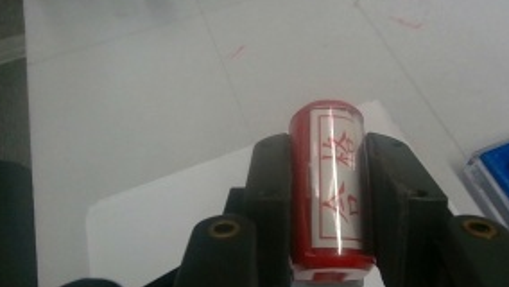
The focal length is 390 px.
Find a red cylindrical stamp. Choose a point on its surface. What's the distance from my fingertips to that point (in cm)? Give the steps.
Where the fingertips would meet: at (324, 167), depth ~ 11.2 cm
Red cylindrical stamp: at (332, 259), depth ~ 8.4 cm
Forward = object depth - fingertip depth = 8.4 - 11.2 = -2.8 cm
Right of the fingertips ~ 0.0 cm
Down from the fingertips ~ 1.8 cm
Distance = sqrt(forward**2 + right**2 + down**2) = sqrt((-2.8)**2 + 0.0**2 + 1.8**2) = 3.3 cm
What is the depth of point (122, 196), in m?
0.182
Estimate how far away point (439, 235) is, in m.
0.073
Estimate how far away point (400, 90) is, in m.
0.209
